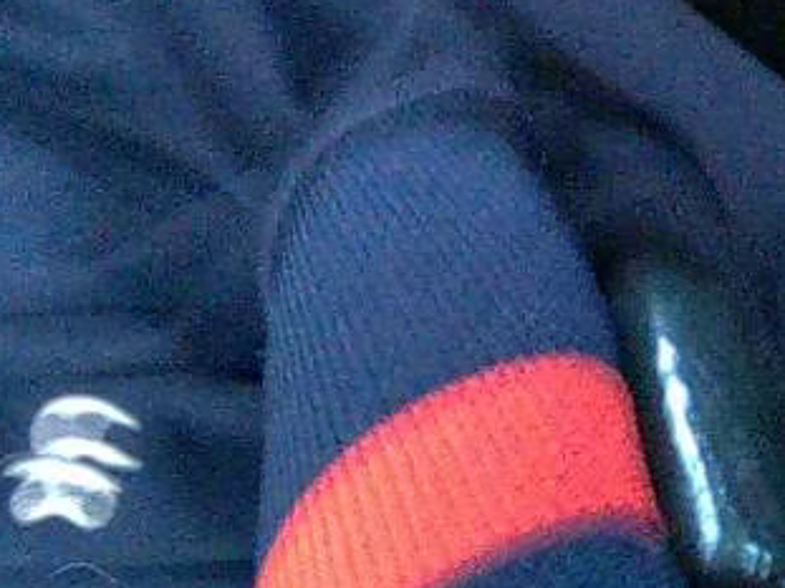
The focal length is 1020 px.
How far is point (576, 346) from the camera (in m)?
0.063
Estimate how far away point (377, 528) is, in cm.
5.6
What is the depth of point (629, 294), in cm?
6.9
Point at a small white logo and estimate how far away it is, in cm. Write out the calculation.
Pixel: (79, 498)
Endpoints: (45, 518), (107, 405)
Span in pixels = √((107 − 45)² + (518 − 405)²) = 129 px
Real span ≈ 1.1 cm
Depth = focal length × real span / span in pixels = 1020 × 1.1 / 129 = 8.7 cm
